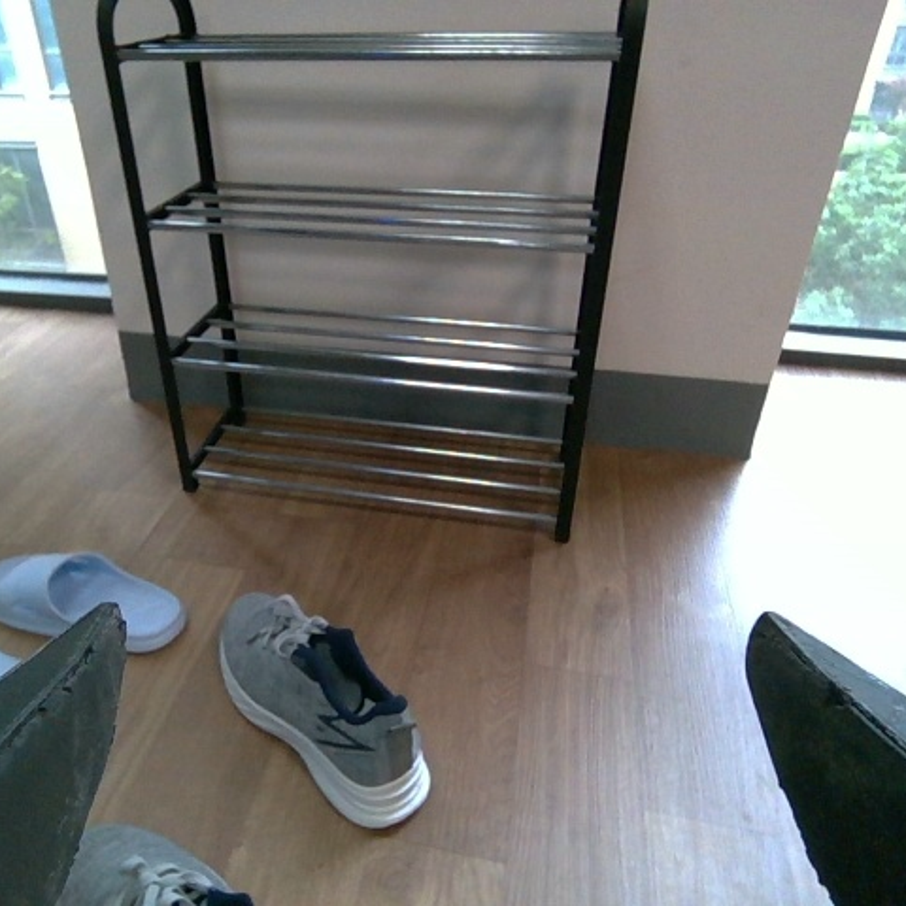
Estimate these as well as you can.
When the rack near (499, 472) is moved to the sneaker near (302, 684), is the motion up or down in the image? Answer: Down
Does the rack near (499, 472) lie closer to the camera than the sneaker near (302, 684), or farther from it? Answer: Farther
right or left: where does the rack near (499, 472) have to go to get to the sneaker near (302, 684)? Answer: Left
